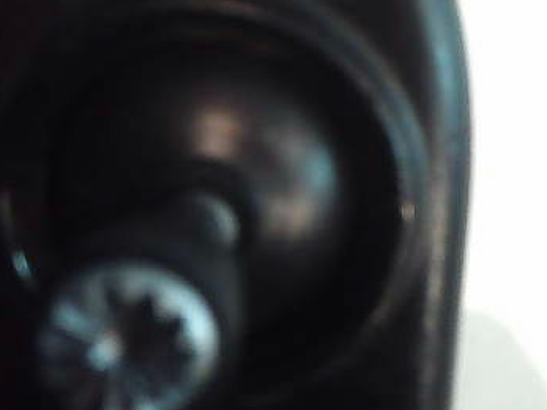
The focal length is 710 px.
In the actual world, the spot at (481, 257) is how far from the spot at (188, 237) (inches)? approx. 2 inches
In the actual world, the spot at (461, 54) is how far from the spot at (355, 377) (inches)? approx. 1 inch
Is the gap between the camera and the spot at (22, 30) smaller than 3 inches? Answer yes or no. yes
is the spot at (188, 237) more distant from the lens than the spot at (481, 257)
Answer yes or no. no
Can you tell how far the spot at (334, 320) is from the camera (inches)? approx. 2 inches
